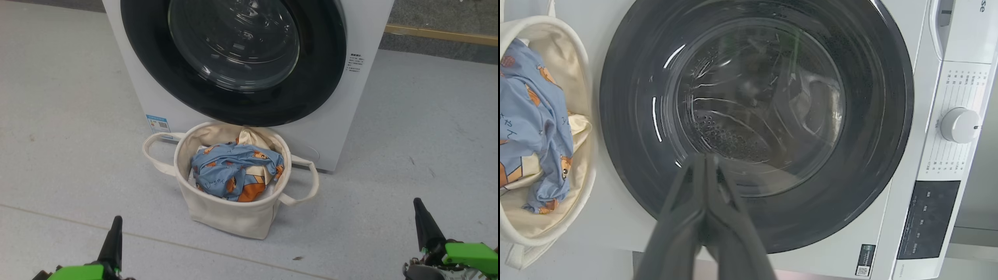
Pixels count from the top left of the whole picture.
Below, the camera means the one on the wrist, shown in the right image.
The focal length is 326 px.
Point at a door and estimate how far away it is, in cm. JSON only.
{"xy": [755, 95], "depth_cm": 56.4}
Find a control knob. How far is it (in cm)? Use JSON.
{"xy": [960, 125], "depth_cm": 50.6}
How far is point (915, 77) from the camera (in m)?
0.502
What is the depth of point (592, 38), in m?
0.542
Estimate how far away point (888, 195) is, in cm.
55.7
